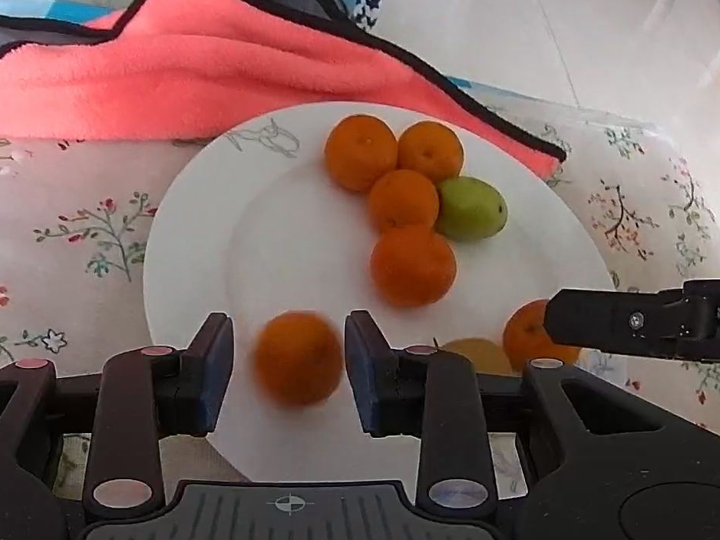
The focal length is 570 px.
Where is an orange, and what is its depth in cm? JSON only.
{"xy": [361, 147], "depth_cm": 24.6}
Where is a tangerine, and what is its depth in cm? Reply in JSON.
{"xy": [404, 196], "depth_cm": 23.2}
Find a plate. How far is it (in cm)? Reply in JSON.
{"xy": [254, 238], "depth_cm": 23.1}
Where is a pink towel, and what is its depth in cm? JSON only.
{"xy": [199, 57], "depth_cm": 26.7}
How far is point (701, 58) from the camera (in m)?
1.395
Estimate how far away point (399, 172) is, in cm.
23.8
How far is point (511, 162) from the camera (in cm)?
27.9
